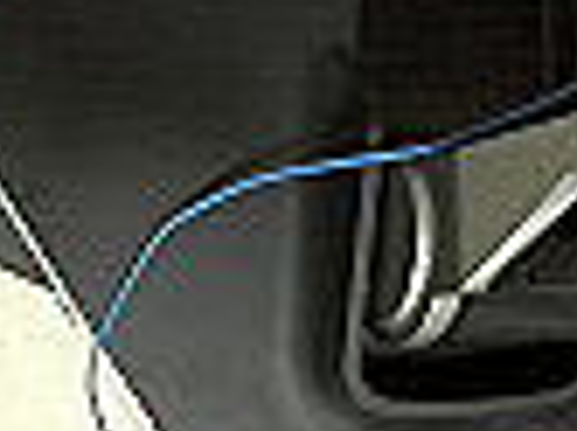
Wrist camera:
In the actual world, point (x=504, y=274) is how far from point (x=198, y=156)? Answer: 7.3 inches
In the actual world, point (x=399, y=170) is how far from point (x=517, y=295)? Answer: 3.9 inches
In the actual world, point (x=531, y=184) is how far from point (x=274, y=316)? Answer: 6.9 inches
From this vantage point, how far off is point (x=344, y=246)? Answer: 14.8 inches
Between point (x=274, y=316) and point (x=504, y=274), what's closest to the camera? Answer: point (x=504, y=274)
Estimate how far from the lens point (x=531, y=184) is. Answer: 11.2 inches
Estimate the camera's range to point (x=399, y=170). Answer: 14.1 inches
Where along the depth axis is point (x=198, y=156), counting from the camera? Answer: 14.9 inches
